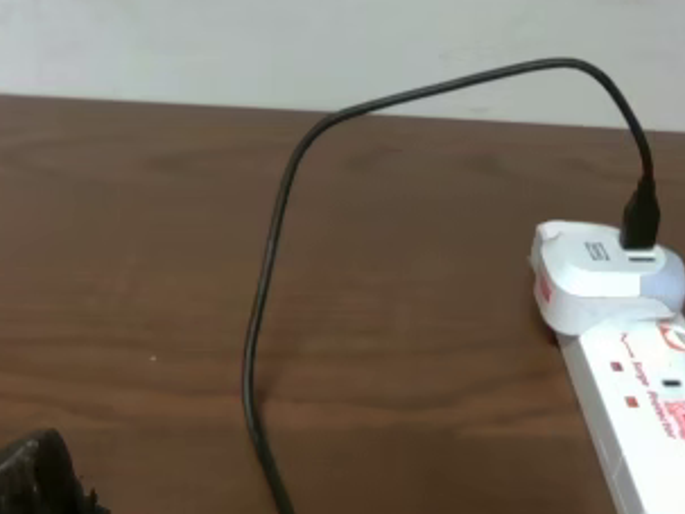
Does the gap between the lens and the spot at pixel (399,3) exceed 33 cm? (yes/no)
yes

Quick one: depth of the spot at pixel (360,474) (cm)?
It's 30.5 cm away.

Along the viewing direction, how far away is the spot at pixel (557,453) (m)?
Estimated at 0.311 m.

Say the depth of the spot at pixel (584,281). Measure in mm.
It's roughly 330 mm from the lens.

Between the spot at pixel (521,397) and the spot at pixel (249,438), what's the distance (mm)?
Around 124 mm, point to point.

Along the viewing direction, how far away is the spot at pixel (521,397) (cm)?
34.0 cm.

